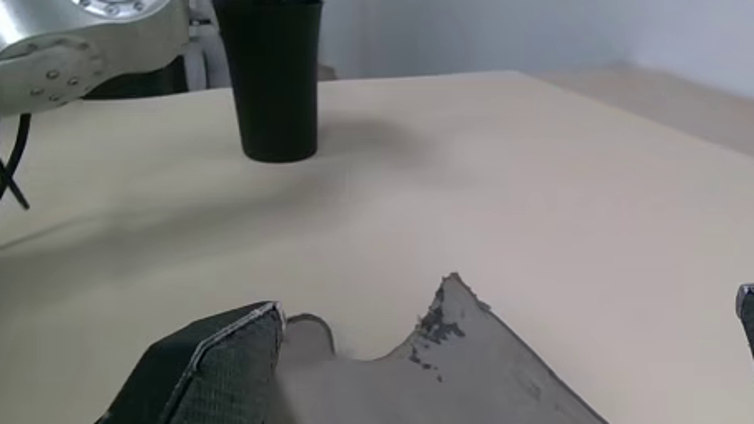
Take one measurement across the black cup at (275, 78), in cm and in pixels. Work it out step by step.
Real span: about 6.4 cm
Opposite edges: (231, 78), (316, 78)
Span in the image = 316 - 231 = 85 px
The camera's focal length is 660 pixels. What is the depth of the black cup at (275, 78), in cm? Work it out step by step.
Distance = focal length * real span / span in the image = 660 * 6.4 / 85 = 49.7 cm
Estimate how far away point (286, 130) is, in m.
0.514
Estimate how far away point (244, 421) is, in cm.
8.3
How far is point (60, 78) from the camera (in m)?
0.318
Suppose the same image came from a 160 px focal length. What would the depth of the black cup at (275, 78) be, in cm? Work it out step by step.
Distance = focal length * real span / span in the image = 160 * 6.4 / 85 = 12.0 cm
